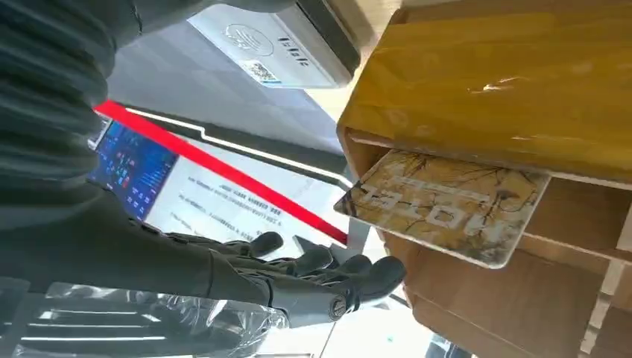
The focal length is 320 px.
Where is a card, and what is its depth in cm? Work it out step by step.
Location: (447, 203)
Opposite edges: (371, 169), (526, 225)
Size in the image = sqrt((526 - 371)^2 + (225 - 169)^2) = 165 px
Actual size ≈ 5.3 cm
Distance = focal length * actual size / size in the image = 320 * 5.3 / 165 = 10.3 cm
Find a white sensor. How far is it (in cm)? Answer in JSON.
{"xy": [279, 45], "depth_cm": 17.6}
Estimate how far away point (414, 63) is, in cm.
13.4
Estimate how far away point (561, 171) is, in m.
0.088
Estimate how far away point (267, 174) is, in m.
3.672
